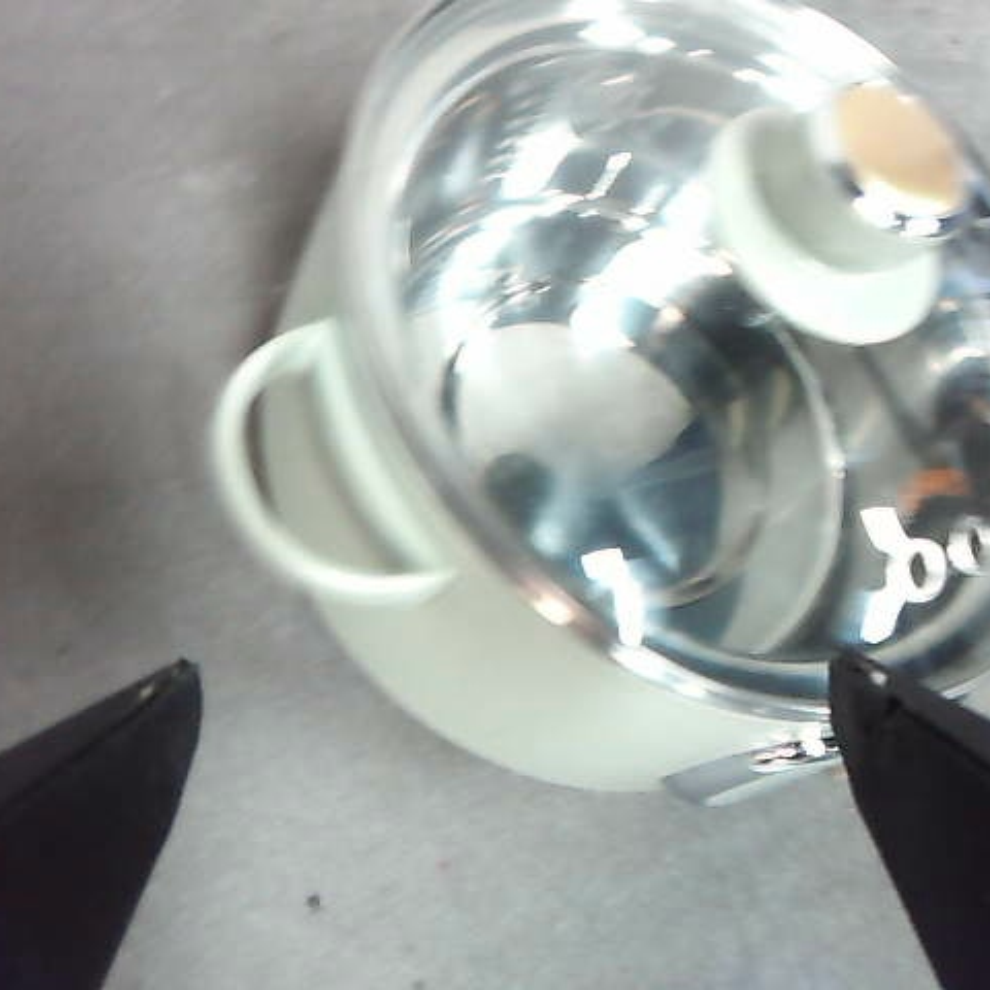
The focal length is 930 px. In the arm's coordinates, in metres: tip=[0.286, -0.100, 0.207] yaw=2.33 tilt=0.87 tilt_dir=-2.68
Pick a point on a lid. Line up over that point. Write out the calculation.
Lid: pixel (710, 328)
Spot straight below the gripper: (310, 844)
Error right in the image: about 0.139 m
Error up in the image: about 0.203 m
Image right, in the arm's axes = (cos(yaw), sin(yaw)) = (cos(2.33), sin(2.33)) = (-0.688, 0.725)
Image up, in the arm's axes = (-sin(yaw), cos(yaw)) = (-0.725, -0.688)
Move = error right * image right + error up * image up = 0.139 * (-0.688, 0.725) + 0.203 * (-0.725, -0.688) = (-0.243, -0.039) m
Goal = tip + move = (0.286, -0.100) + (-0.243, -0.039) = (0.043, -0.139) m
Length of the move = sqrt((-0.243)^2 + (-0.039)^2) = 0.246 m
Already lined up (within 0.02 m)? 0.246 >= 0.02, so no
